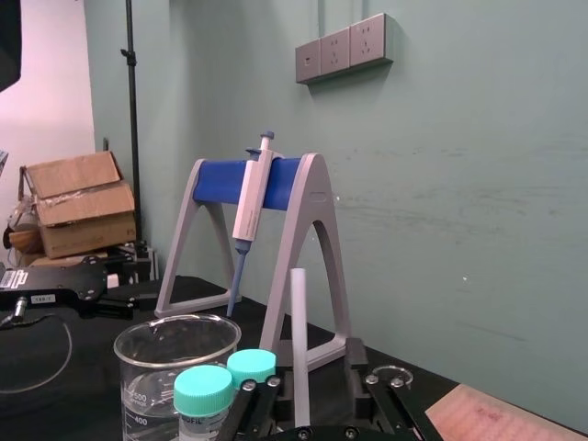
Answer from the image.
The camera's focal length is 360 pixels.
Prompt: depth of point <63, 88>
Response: Roughly 2268 millimetres from the viewpoint.

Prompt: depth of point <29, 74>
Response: Roughly 2144 millimetres from the viewpoint.

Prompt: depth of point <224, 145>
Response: Roughly 1236 millimetres from the viewpoint.

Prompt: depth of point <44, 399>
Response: Roughly 386 millimetres from the viewpoint.

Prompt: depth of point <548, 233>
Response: Roughly 570 millimetres from the viewpoint.

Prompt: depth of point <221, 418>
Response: Roughly 203 millimetres from the viewpoint.

